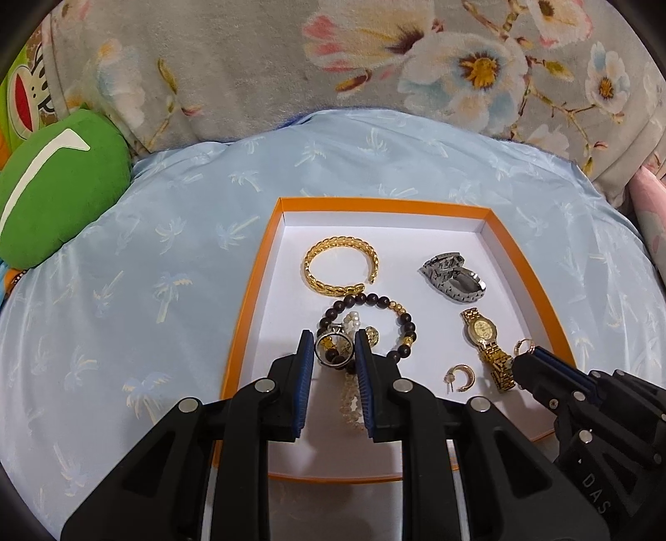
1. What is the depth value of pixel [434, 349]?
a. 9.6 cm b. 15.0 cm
b
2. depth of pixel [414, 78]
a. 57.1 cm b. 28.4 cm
b
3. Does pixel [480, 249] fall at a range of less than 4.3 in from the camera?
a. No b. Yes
a
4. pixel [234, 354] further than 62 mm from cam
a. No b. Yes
b
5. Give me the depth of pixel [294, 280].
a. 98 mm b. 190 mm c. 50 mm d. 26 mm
b
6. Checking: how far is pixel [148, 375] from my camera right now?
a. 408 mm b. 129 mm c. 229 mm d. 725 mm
b
